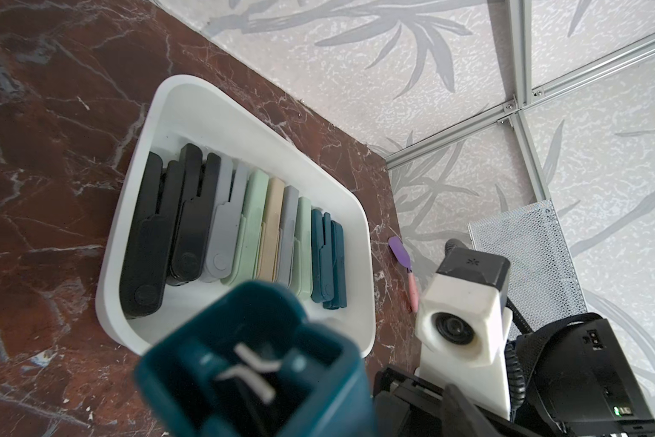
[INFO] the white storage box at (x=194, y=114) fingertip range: 31.9 cm
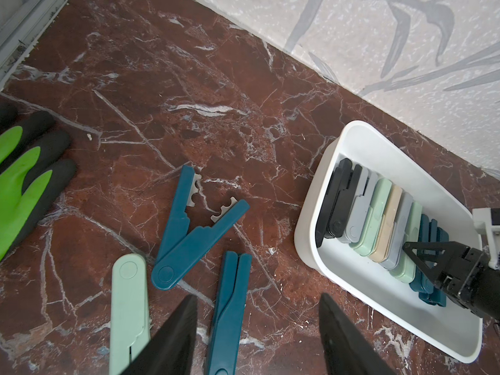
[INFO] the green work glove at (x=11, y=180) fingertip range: 27.7 cm
